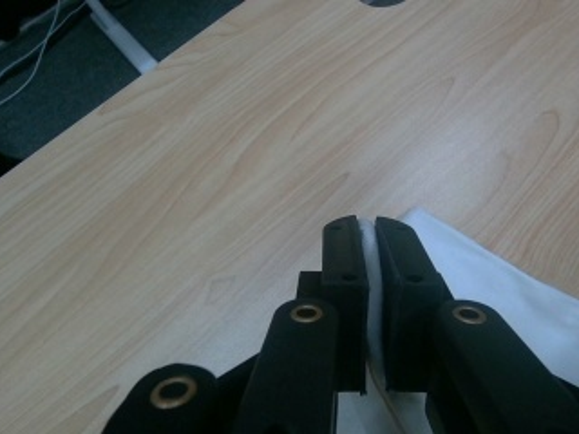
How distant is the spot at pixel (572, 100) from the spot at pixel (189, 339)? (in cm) 26.6 cm
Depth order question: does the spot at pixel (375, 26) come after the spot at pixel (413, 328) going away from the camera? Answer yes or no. Yes
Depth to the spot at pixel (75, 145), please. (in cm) 31.0 cm
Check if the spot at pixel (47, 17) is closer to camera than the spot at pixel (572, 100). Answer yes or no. No
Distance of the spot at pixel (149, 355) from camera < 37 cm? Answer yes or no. Yes
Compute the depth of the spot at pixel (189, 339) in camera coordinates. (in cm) 22.2 cm
